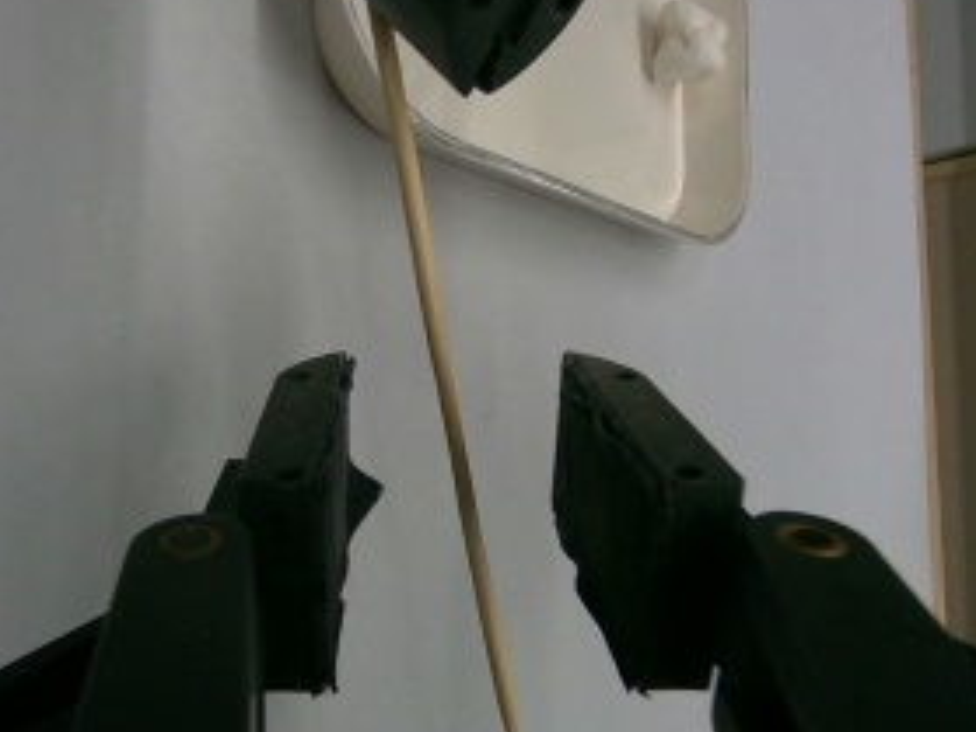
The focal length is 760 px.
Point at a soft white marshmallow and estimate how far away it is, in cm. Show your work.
Position in the image: (694, 29)
Endpoints: (685, 78), (695, 6)
Apparent size = sqrt((695 - 685)^2 + (78 - 6)^2) = 73 px
True size ≈ 2.1 cm
Distance from the camera = focal length * true size / apparent size = 760 * 2.1 / 73 = 21.9 cm
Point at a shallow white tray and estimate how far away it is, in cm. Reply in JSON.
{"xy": [620, 145], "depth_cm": 21.0}
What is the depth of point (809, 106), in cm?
30.5
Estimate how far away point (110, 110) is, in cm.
12.2
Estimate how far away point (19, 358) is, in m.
0.110
